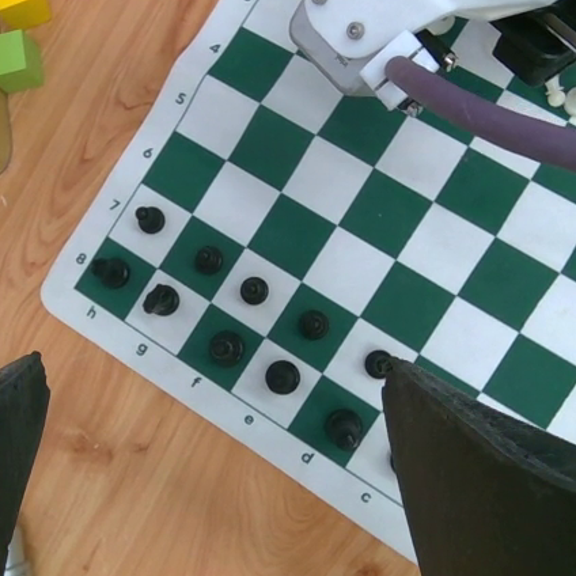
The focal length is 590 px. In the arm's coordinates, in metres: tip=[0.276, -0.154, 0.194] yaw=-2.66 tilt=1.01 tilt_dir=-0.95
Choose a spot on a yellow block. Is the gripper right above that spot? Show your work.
Yellow block: pixel (23, 3)
Spot straight below the gripper: (281, 366)
Offset right in the image ≈ -0.151 m
Offset up in the image ≈ 0.211 m
Image right, in the arm's axes = (cos(yaw), sin(yaw)) = (cos(-2.66), sin(-2.66)) = (-0.886, -0.463)
Image up, in the arm's axes = (-sin(yaw), cos(yaw)) = (0.463, -0.886)
Move = offset right * image right + offset up * image up = -0.151 * (-0.886, -0.463) + 0.211 * (0.463, -0.886) = (0.231, -0.117) m
New position = tip + move = (0.276, -0.154) + (0.231, -0.117) = (0.507, -0.271) m
Distance to move = sqrt(0.231^2 + (-0.117)^2) = 0.259 m
Lined up (within 0.02 m)? 0.259 >= 0.02, so no
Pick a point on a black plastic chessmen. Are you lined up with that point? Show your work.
Black plastic chessmen: pixel (283, 375)
Spot straight below the gripper: (281, 366)
Offset right in the image ≈ 0.001 m
Offset up in the image ≈ -0.005 m
Image right, in the arm's axes = (cos(yaw), sin(yaw)) = (cos(-2.66), sin(-2.66)) = (-0.886, -0.463)
Image up, in the arm's axes = (-sin(yaw), cos(yaw)) = (0.463, -0.886)
Move = offset right * image right + offset up * image up = 0.001 * (-0.886, -0.463) + (-0.005) * (0.463, -0.886) = (-0.003, 0.004) m
New position = tip + move = (0.276, -0.154) + (-0.003, 0.004) = (0.273, -0.150) m
Distance to move = sqrt((-0.003)^2 + 0.004^2) = 0.005 m
Lined up (within 0.02 m)? 0.005 < 0.02, so yes
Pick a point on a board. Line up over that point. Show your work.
Board: pixel (575, 291)
Spot straight below the gripper: (281, 366)
Offset right in the image ≈ 0.152 m
Offset up in the image ≈ 0.041 m
Image right, in the arm's axes = (cos(yaw), sin(yaw)) = (cos(-2.66), sin(-2.66)) = (-0.886, -0.463)
Image up, in the arm's axes = (-sin(yaw), cos(yaw)) = (0.463, -0.886)
Move = offset right * image right + offset up * image up = 0.152 * (-0.886, -0.463) + 0.041 * (0.463, -0.886) = (-0.116, -0.107) m
New position = tip + move = (0.276, -0.154) + (-0.116, -0.107) = (0.160, -0.261) m
Distance to move = sqrt((-0.116)^2 + (-0.107)^2) = 0.158 m
Lined up before the move (within 0.02 m)? 0.158 >= 0.02, so no
